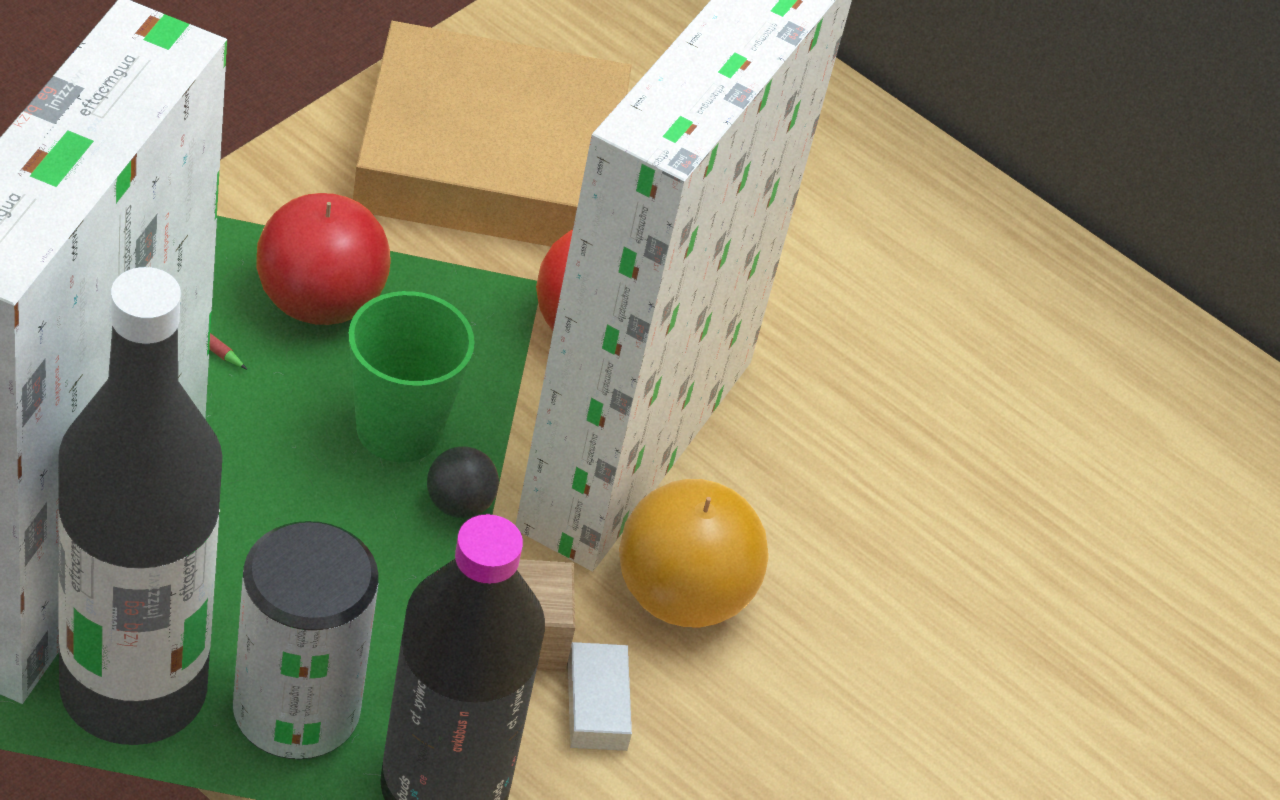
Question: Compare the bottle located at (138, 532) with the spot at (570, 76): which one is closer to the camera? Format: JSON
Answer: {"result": "bottle located at (138, 532)"}

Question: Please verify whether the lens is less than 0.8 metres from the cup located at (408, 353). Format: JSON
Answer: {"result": false}

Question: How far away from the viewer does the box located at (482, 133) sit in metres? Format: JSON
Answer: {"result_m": 1.70}

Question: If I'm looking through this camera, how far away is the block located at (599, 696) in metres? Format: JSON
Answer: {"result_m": 1.47}

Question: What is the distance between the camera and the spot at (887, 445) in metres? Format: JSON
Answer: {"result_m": 1.64}

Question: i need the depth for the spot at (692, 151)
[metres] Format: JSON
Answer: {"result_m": 1.33}

